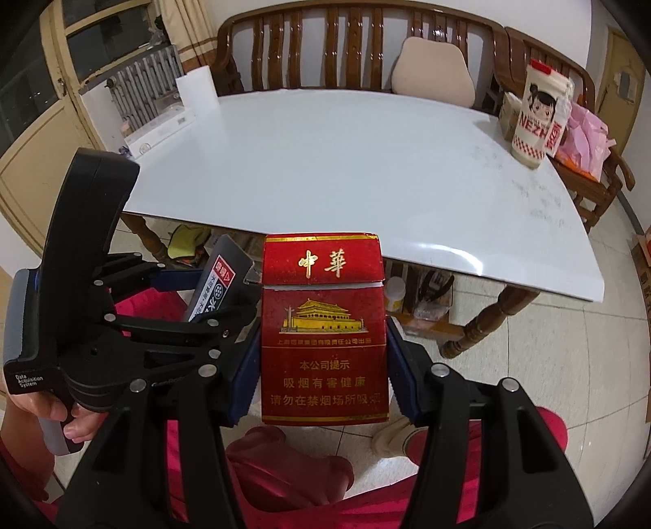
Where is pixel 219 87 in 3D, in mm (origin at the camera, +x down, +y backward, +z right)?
(-1037, -1127, -639)

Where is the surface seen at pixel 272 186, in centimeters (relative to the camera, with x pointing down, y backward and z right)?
(-9.7, -30.9, -7.0)

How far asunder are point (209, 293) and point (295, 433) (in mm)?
578

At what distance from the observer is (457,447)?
4.2cm

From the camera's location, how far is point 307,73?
1161mm

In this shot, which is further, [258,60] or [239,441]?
[258,60]

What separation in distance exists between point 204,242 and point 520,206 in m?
0.715

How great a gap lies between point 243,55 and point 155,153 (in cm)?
128.1

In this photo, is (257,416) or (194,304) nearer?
(194,304)

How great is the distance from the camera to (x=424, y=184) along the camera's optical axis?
11.41 inches

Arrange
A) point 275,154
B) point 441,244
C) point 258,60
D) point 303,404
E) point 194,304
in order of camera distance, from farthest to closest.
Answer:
point 258,60, point 275,154, point 441,244, point 194,304, point 303,404

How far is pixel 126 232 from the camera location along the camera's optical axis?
97.7 cm

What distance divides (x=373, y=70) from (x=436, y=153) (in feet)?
3.571

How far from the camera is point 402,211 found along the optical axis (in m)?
0.266

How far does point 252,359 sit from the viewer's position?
8.8cm

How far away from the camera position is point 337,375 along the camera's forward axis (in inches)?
3.72

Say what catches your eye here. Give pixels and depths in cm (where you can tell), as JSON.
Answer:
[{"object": "red cigarette pack", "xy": [324, 330], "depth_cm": 10.2}, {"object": "tall NEZHA cup", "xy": [539, 118]}, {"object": "white box", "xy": [163, 128], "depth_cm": 44.7}]

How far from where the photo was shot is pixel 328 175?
1.020 feet
